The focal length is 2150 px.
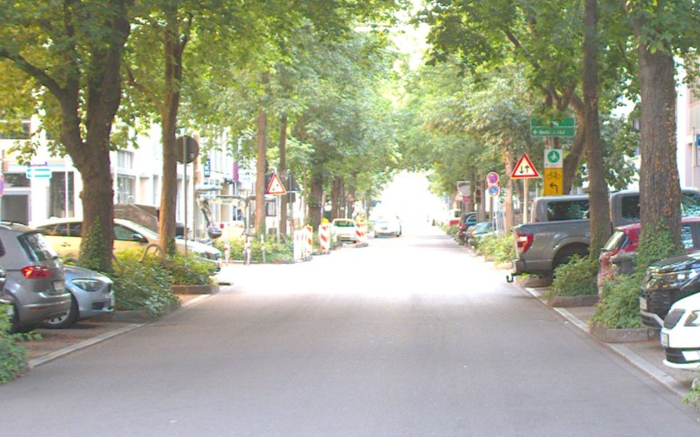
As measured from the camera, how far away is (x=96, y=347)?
87.5ft

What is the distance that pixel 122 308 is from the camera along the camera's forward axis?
31788 mm

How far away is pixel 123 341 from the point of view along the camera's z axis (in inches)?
1122

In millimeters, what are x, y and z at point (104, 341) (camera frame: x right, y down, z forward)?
(-3202, 1590, 27996)

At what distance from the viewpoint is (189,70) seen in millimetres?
45508

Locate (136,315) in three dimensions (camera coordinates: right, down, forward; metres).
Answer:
(-3.34, 1.51, 33.58)

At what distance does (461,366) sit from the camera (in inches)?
885

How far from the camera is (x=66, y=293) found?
28.9m

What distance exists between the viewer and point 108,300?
31579mm

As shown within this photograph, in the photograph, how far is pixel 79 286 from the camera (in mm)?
29531

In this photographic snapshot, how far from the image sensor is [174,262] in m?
38.1

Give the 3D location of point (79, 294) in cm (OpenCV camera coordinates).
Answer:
(-371, 103, 2957)
